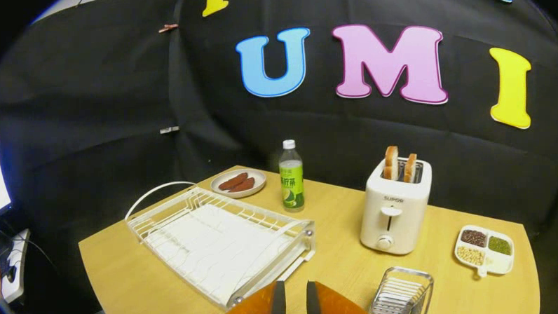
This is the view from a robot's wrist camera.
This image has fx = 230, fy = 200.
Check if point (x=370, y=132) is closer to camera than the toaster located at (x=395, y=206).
no
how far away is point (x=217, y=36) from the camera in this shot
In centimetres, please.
about 87.0 cm
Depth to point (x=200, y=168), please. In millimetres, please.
about 1095 mm
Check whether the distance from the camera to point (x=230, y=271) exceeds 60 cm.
no
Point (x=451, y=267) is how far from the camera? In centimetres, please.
about 30.8 cm
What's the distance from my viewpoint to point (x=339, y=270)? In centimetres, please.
about 37.0 cm
